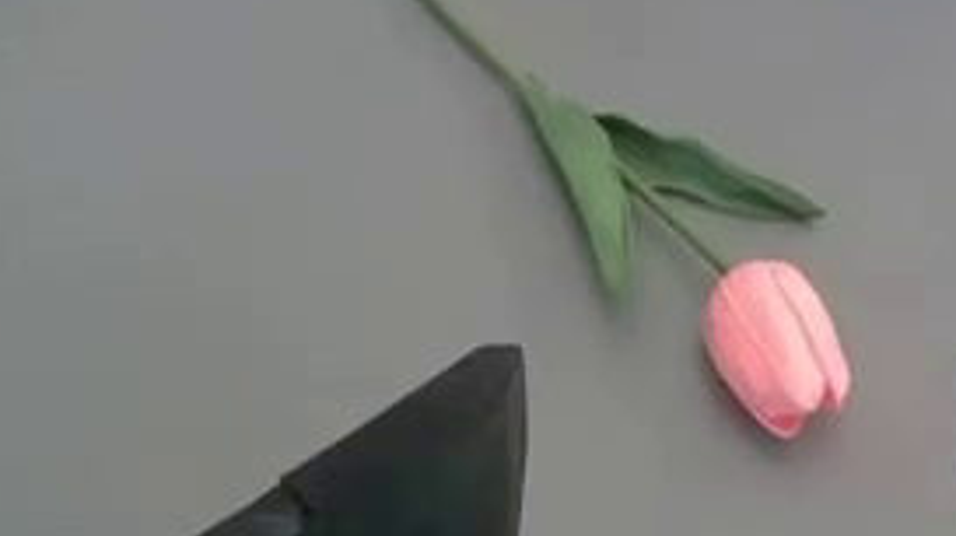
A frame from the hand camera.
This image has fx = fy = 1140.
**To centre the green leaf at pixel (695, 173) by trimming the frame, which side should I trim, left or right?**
left

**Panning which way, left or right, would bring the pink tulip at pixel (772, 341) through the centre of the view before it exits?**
right

